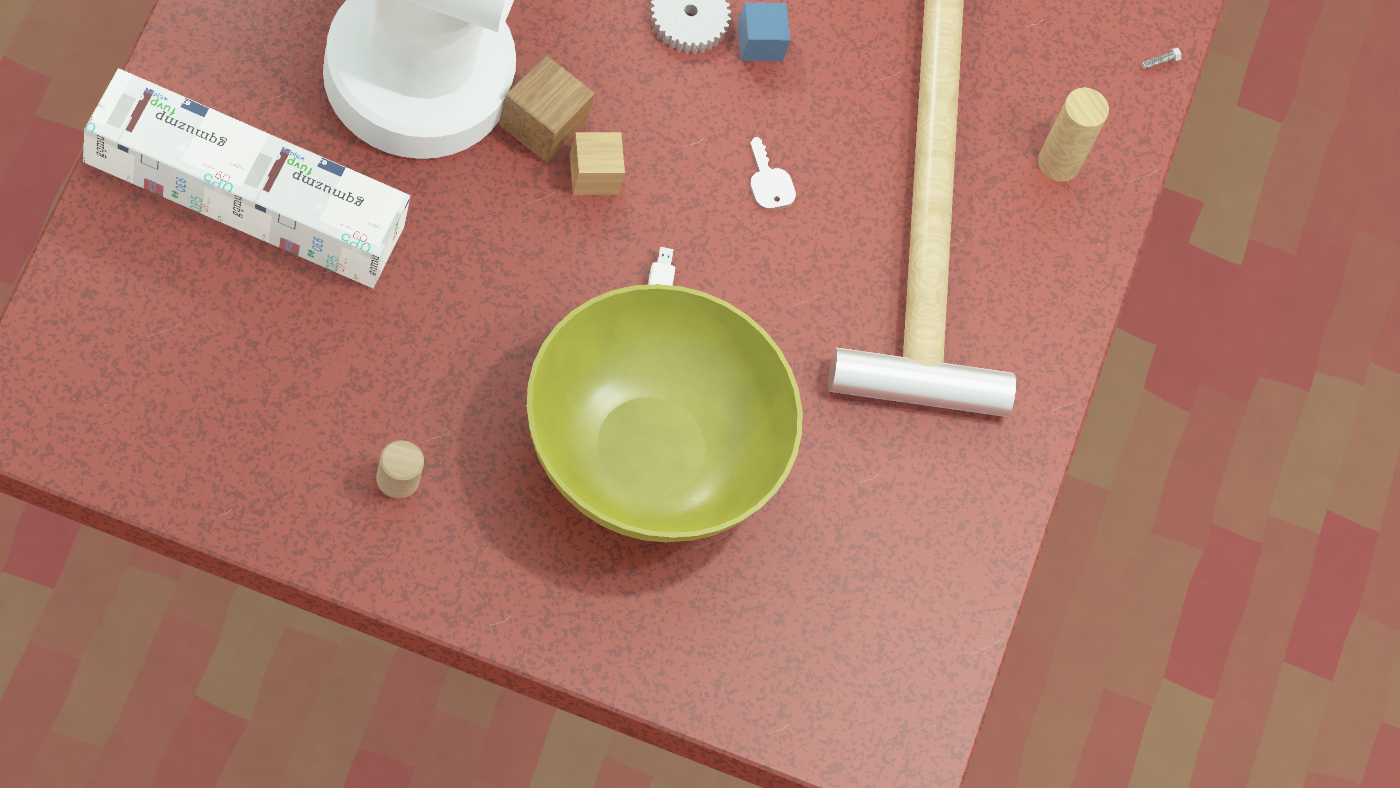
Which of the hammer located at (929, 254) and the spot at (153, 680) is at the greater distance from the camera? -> the spot at (153, 680)
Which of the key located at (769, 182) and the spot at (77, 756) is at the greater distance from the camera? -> the spot at (77, 756)
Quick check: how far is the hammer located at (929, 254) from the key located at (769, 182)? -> about 0.11 m
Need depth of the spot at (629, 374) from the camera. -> about 2.36 m
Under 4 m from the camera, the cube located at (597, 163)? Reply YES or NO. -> YES
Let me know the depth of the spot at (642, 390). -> about 2.36 m
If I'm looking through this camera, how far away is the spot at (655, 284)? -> about 2.33 m
